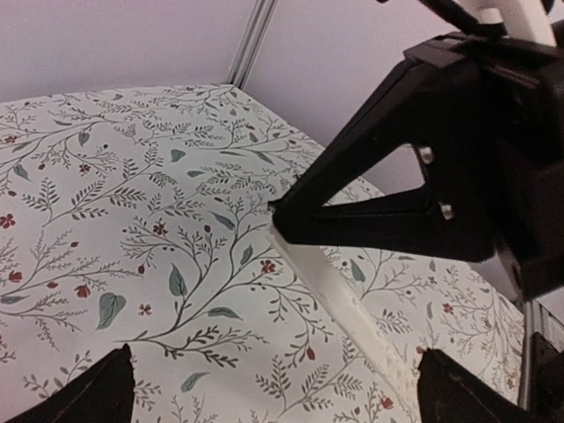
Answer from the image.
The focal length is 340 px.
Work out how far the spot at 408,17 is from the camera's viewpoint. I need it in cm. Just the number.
48.3

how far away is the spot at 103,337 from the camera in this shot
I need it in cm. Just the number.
19.7

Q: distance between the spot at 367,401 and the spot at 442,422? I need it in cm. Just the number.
18.4

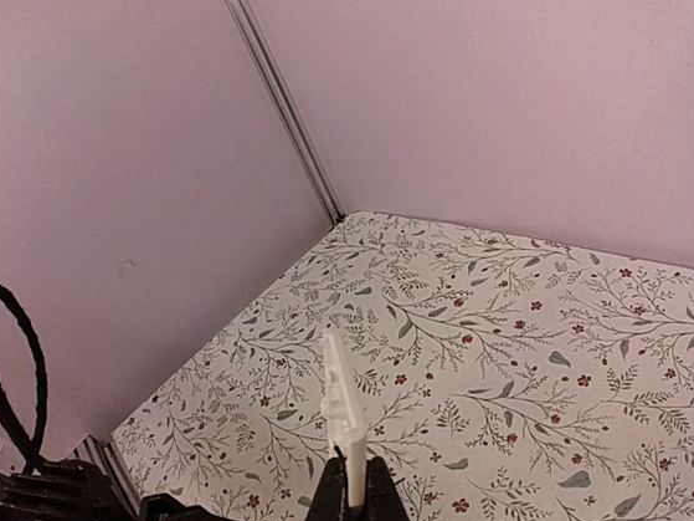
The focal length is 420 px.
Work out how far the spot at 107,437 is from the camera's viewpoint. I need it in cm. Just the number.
69.6

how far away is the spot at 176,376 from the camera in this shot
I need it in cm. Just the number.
72.7

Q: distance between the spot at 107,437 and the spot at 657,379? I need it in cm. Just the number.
90.8

